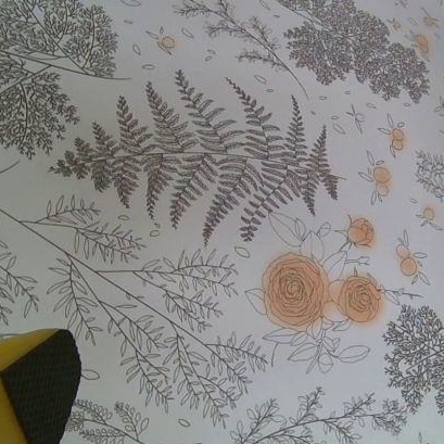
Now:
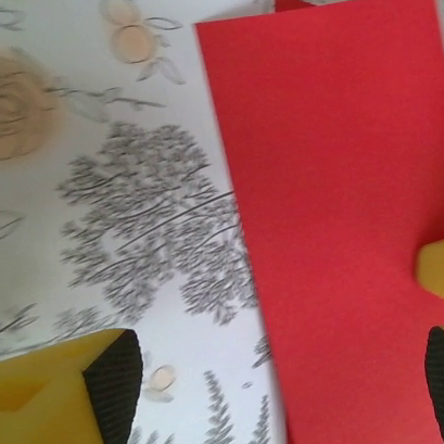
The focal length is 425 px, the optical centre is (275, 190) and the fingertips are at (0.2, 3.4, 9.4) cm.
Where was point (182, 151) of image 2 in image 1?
[431, 320]
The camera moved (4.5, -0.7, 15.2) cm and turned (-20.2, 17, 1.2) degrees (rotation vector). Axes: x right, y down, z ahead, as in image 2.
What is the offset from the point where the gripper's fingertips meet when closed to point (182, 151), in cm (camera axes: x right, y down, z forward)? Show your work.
Same point in image 1: (431, 320)
Lens distortion: small
Without the rotation = (431, 320) rotated by (20.2, -17, -1.2) degrees = (295, 161)
Disparity in x = 295 - 182 = 113 px
Pixels from centre = 295 - 275 = 20 px
Depth = (focal length × move right - pixels from centre × move ahead) / disparity = (425 × 4.5 - 20 × 15.2) / 113 = (1912.5 - 304) / 113 = 1608.5 / 113 = 14.2 cm
Right of the camera = (x - centre x) × depth / focal length = (182 - 275) × 14.2 / 425 = -3.1 cm
Down from the camera = (y - centre y) × depth / focal length = (151 - 190) × 14.2 / 425 = -1.3 cm
Offset = (right, down, depth) - fingertips = (-3.1, -1.3, 14.2) - (0.2, 3.4, 9.4) = (-3.3, -4.7, 4.8) cm
Between the fingers? no
